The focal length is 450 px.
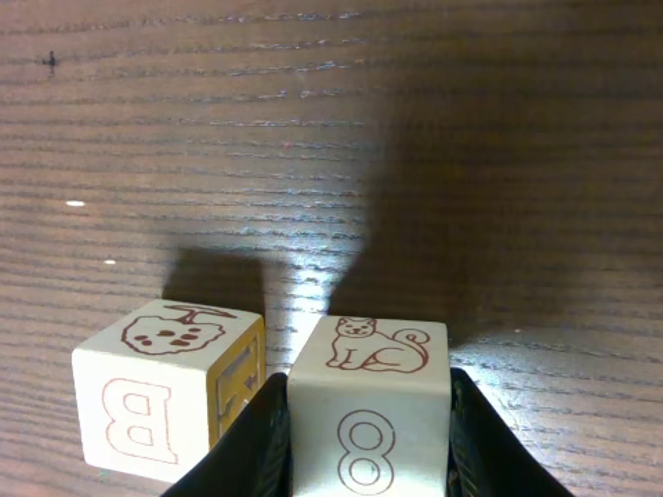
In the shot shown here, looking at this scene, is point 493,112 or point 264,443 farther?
point 493,112

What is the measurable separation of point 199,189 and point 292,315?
1.53 inches

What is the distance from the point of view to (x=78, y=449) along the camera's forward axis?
0.145 m

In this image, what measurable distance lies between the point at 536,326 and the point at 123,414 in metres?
0.091

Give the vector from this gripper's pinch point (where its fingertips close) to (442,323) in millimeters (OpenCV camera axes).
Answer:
(20, -17, 8)

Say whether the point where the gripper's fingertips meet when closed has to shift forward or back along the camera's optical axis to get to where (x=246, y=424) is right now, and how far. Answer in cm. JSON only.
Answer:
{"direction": "back", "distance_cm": 2.3}

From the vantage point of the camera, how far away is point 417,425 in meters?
0.079

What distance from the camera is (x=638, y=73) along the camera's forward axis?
83 mm

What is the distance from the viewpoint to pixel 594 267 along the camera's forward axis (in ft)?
0.305

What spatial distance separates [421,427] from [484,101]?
66mm

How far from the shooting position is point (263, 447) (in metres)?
0.068

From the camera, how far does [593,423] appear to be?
0.101 metres

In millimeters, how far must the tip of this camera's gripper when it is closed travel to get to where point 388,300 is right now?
26

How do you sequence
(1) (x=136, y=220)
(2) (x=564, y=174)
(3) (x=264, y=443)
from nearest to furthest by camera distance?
(3) (x=264, y=443), (2) (x=564, y=174), (1) (x=136, y=220)

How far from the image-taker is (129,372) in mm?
93

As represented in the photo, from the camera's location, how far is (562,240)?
3.68 inches

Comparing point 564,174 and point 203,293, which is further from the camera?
point 203,293

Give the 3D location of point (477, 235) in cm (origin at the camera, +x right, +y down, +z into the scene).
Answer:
(3.3, -0.3, 9.8)

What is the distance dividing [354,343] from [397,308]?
18 mm

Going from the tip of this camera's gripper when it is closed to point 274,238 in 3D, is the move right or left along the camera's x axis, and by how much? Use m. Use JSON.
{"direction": "left", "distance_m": 0.020}

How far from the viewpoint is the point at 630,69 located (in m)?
0.083

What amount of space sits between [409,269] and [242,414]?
4.9 centimetres

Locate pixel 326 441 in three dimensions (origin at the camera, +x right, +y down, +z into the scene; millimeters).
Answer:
(-1, 35, 82)

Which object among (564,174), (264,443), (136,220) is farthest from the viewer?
(136,220)

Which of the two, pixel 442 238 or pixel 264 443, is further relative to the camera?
pixel 442 238

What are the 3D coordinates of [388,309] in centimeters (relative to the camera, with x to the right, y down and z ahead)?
(1.4, 1.5, 10.7)

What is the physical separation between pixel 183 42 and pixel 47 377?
10.7cm
